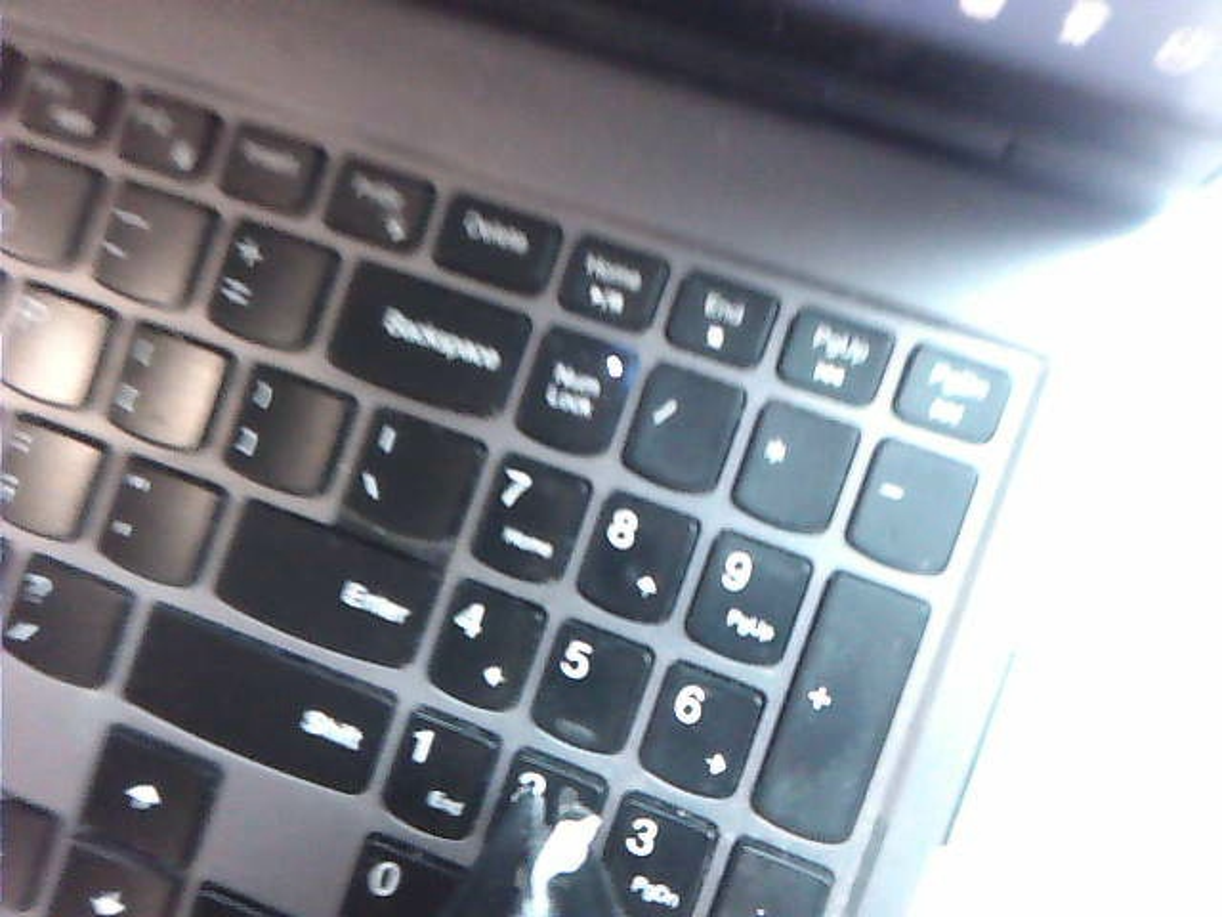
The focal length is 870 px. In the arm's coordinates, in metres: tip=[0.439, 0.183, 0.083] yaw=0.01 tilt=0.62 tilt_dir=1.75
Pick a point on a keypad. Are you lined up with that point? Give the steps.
Keypad: pixel (650, 631)
Going straight down, the gripper lands at: (576, 742)
Gap right in the image ≈ 0.009 m
Gap up in the image ≈ 0.015 m
Image right, in the arm's axes = (cos(yaw), sin(yaw)) = (cos(0.01), sin(0.01)) = (1.000, 0.010)
Image up, in the arm's axes = (-sin(yaw), cos(yaw)) = (-0.010, 1.000)
Move = gap right × image right + gap up × image up = 0.009 × (1.000, 0.010) + 0.015 × (-0.010, 1.000) = (0.009, 0.015) m
Target = tip + move = (0.439, 0.183) + (0.009, 0.015) = (0.448, 0.198) m
Distance to move = √(0.009² + 0.015²) = 0.017 m
Lined up (within 0.02 m)? 0.017 < 0.02, so yes
